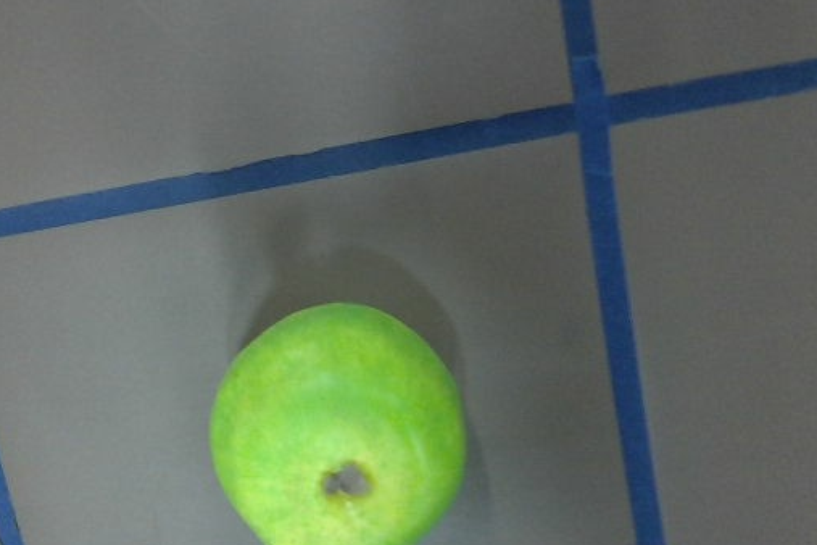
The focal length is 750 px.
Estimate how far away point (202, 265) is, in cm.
26.1
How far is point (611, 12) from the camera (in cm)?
23.6
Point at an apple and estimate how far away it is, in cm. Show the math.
Pixel: (339, 437)
Endpoints: (256, 337), (422, 536)
Apparent span = √((422 - 256)² + (536 - 337)²) = 259 px
Physical span ≈ 7.5 cm
Depth = focal length × physical span / apparent span = 750 × 7.5 / 259 = 21.7 cm
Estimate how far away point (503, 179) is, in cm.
24.8
